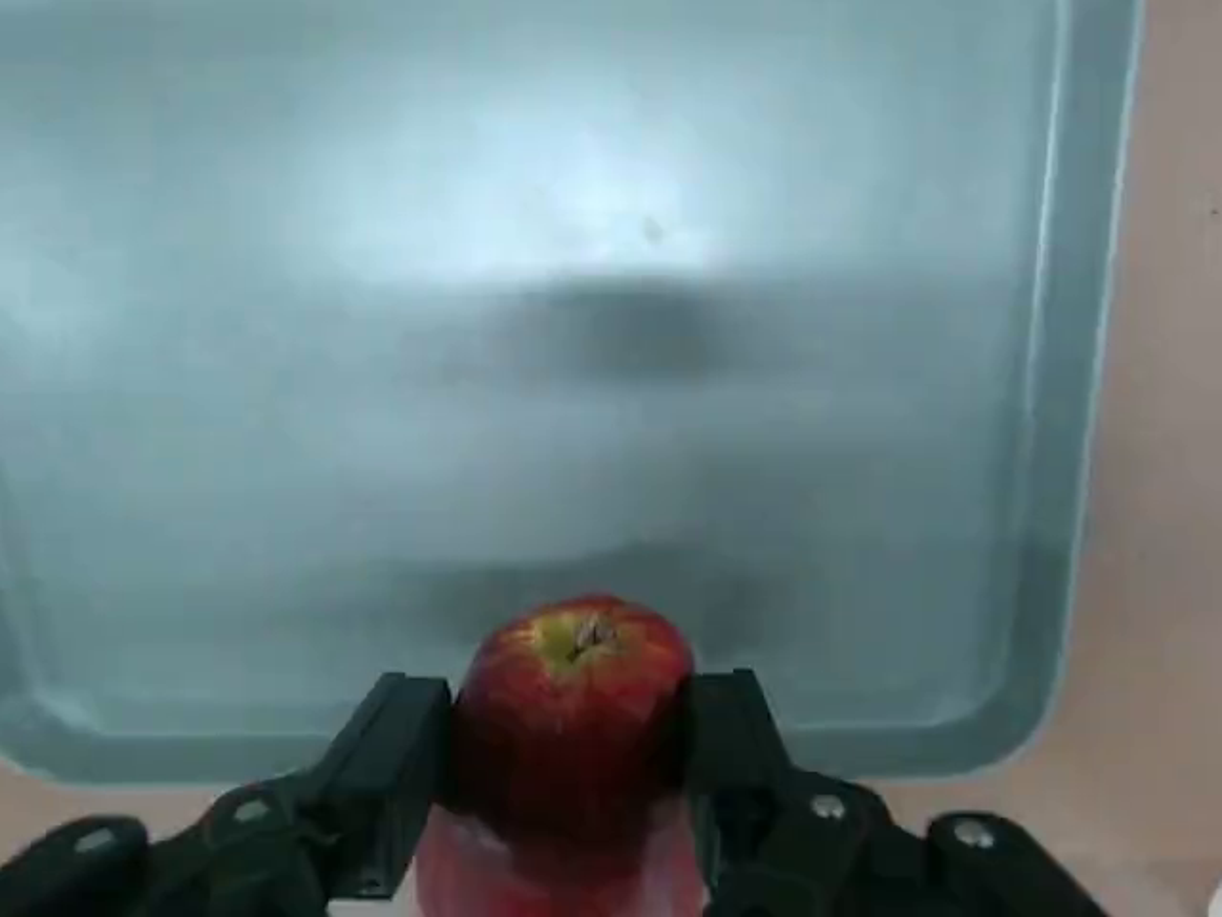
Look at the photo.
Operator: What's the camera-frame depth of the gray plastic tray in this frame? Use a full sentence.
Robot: Seen from the camera, the gray plastic tray lies at a depth of 8.6 in.
